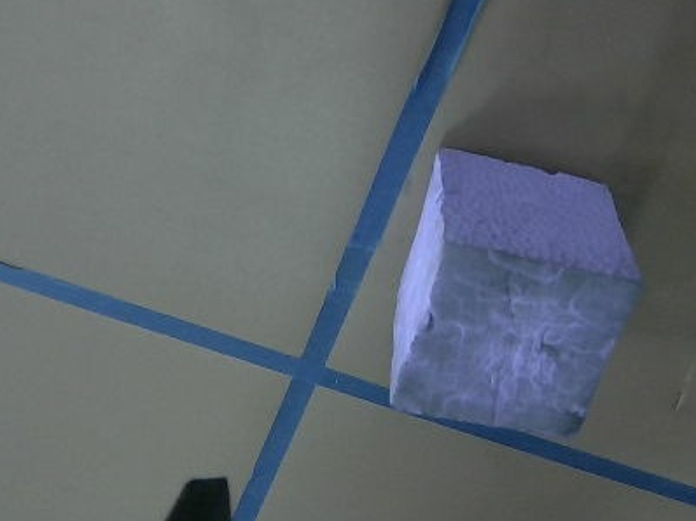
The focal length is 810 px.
- Okay, how far behind the small matte purple cube at (509, 296) does point (121, 282) sit? [cm]
- Just about 8.5 centimetres.
- So how far away from us is point (18, 37) in this picture? [cm]
- Roughly 26.0 centimetres from the viewpoint.
- What depth does the camera see point (215, 497) at? [cm]
- Depth: 14.2 centimetres.
- At what distance from the camera does point (415, 252) appear? [cm]
- I'd estimate 27.2 centimetres.
- Which is the more distant of point (308, 460) and point (450, 154)?
- Probably point (308, 460).
- What depth does the camera see point (334, 245) at? [cm]
- Close to 29.0 centimetres.
